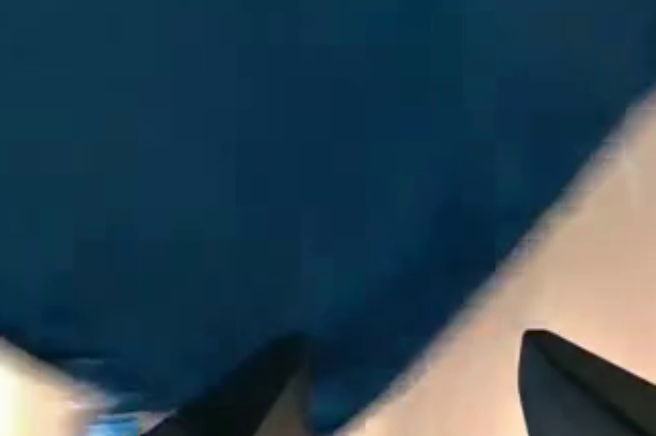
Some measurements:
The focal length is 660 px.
Q: Would a 7.9 inches advance of the TCP along its approach vector fall short of the fabric @ (x=328, y=187)? (Y/N)
A: N
Q: Check whether the end effector's approach axis comes within 2 inches of the fabric @ (x=328, y=187). (Y/N)
A: Y
